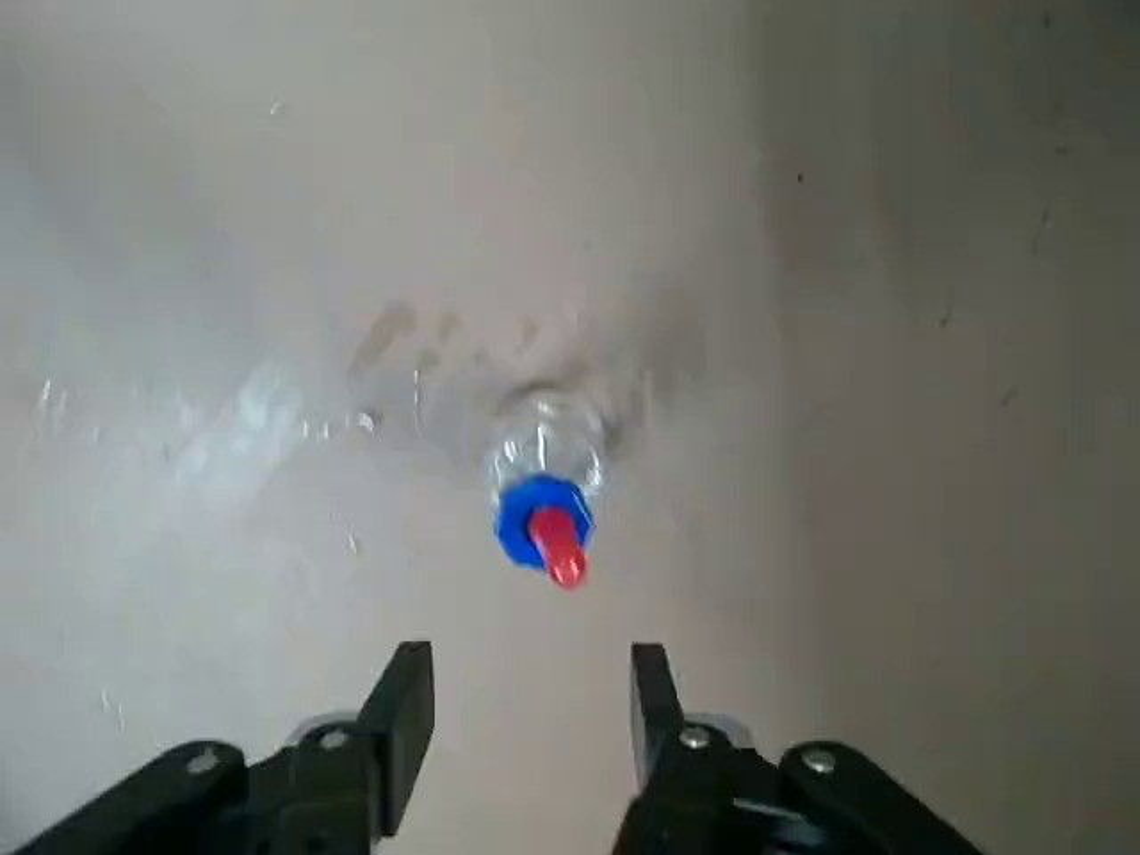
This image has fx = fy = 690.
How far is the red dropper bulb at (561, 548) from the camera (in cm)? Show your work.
Actual span ≈ 3.1 cm
Edge pixels: (542, 508), (580, 585)
Span in pixels = sqrt((580 - 542)^2 + (585 - 508)^2) = 86 px
Distance from the camera = focal length * actual span / span in pixels = 690 * 3.1 / 86 = 24.9 cm
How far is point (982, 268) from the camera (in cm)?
32.9
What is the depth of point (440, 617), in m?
0.383
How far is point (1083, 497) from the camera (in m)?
0.364
